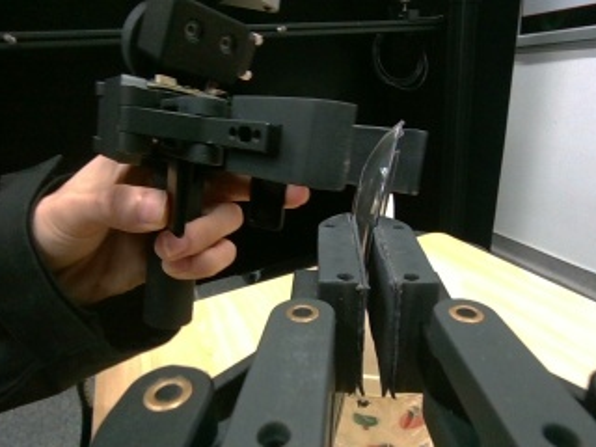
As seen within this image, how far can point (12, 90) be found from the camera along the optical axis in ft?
3.728

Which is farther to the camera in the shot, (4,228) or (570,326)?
(570,326)

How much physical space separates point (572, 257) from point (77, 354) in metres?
1.815

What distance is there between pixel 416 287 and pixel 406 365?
1.5 centimetres

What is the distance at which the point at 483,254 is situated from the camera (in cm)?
65.6

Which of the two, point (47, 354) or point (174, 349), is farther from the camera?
point (174, 349)

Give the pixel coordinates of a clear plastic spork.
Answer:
(377, 176)

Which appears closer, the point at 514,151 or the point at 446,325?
the point at 446,325

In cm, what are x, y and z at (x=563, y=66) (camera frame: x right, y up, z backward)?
(99.7, 59.2, -144.0)

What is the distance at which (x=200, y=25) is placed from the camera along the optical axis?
0.615ft

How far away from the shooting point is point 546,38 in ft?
4.817

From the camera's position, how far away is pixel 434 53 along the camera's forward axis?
4.913ft

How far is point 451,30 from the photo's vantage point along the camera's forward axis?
1410 millimetres

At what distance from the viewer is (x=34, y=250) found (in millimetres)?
204

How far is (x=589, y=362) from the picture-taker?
1.325 ft

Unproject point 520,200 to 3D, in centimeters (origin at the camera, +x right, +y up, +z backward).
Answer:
(100.4, 10.5, -175.2)

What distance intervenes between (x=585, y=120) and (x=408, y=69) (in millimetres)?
676

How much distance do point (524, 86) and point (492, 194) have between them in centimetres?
52.5
